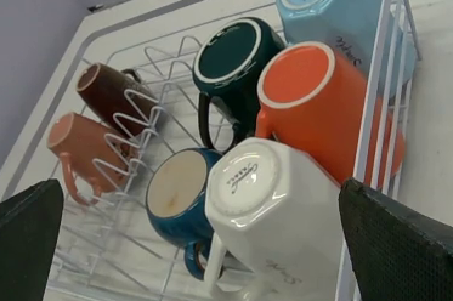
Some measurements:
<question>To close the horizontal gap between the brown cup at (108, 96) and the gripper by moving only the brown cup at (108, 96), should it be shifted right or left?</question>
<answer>right</answer>
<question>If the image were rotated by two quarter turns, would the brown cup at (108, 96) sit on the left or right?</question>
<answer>right</answer>
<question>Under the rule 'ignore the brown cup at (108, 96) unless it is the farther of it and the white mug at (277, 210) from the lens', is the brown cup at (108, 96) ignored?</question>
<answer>no</answer>
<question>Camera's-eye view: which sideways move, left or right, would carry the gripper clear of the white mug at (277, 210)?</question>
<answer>left</answer>
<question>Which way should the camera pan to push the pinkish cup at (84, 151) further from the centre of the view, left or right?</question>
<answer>right</answer>
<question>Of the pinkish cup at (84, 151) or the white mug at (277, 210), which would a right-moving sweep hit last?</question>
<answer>the white mug</answer>
